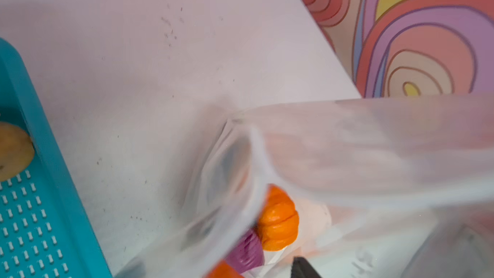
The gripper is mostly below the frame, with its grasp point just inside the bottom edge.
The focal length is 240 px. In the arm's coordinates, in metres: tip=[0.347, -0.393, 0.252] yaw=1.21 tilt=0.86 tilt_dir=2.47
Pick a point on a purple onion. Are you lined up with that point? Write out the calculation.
Purple onion: at (248, 246)
Spot straight below the gripper: (152, 242)
Gap right in the image ~ 0.100 m
Gap up in the image ~ -0.003 m
Image right, in the arm's axes = (cos(yaw), sin(yaw)) = (cos(1.21), sin(1.21)) = (0.353, 0.936)
Image up, in the arm's axes = (-sin(yaw), cos(yaw)) = (-0.936, 0.353)
Move = gap right * image right + gap up * image up = 0.100 * (0.353, 0.936) + (-0.003) * (-0.936, 0.353) = (0.038, 0.093) m
Target = tip + move = (0.347, -0.393) + (0.038, 0.093) = (0.385, -0.300) m
Distance to move = sqrt(0.038**2 + 0.093**2) = 0.100 m
Lined up (within 0.02 m)? 0.100 >= 0.02, so no
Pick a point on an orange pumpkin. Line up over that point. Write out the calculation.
Orange pumpkin: at (279, 219)
Spot straight below the gripper: (152, 242)
Gap right in the image ~ 0.136 m
Gap up in the image ~ 0.025 m
Image right, in the arm's axes = (cos(yaw), sin(yaw)) = (cos(1.21), sin(1.21)) = (0.353, 0.936)
Image up, in the arm's axes = (-sin(yaw), cos(yaw)) = (-0.936, 0.353)
Move = gap right * image right + gap up * image up = 0.136 * (0.353, 0.936) + 0.025 * (-0.936, 0.353) = (0.025, 0.136) m
Target = tip + move = (0.347, -0.393) + (0.025, 0.136) = (0.372, -0.257) m
Distance to move = sqrt(0.025**2 + 0.136**2) = 0.138 m
Lined up before moving (within 0.02 m)? 0.138 >= 0.02, so no
